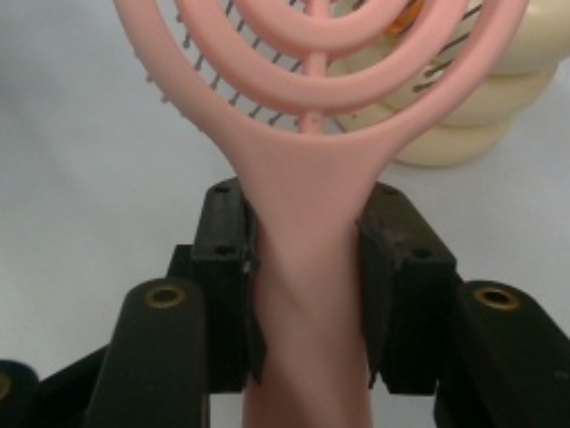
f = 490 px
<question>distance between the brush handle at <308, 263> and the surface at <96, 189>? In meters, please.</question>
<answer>0.160</answer>
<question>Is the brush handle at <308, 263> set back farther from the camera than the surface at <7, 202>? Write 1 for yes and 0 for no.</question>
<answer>0</answer>
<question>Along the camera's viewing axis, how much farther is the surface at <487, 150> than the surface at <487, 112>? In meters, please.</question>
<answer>0.056</answer>
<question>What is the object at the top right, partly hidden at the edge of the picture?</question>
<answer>It is a cream-coloured object with rounded, stacked layers.</answer>
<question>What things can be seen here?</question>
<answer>A pink hairbrush, a black two-fingered gripper, a cream-coloured layered object and a pale grey surface.</answer>
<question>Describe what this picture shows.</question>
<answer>A black robot gripper is closed around the handle of a pink vented hairbrush, with a cream-coloured rounded object behind it on a pale surface.</answer>
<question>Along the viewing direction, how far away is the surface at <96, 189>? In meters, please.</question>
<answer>0.216</answer>
